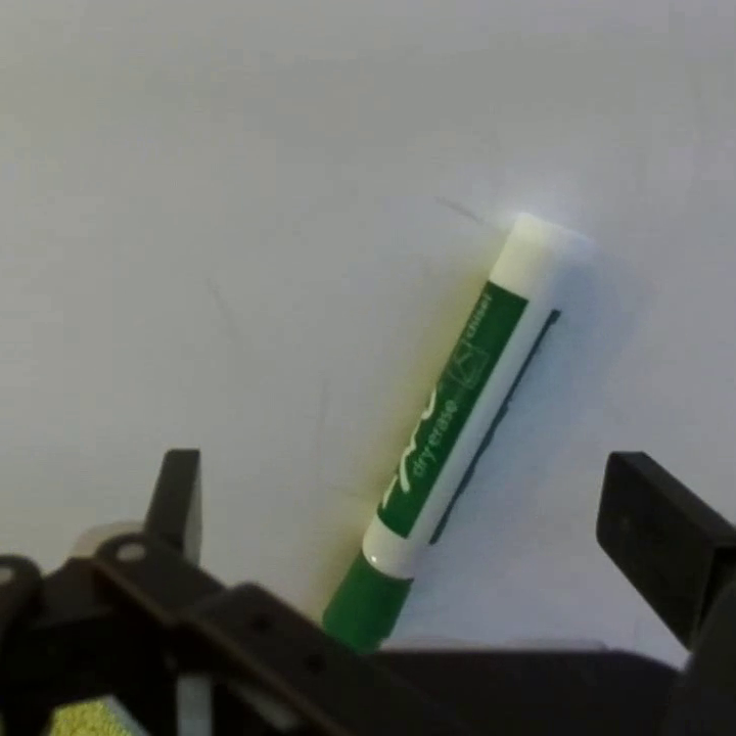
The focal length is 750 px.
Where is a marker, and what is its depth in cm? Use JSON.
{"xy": [454, 409], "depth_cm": 18.0}
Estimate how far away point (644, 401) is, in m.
0.189
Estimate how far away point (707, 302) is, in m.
0.181
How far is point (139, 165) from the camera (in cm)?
17.2
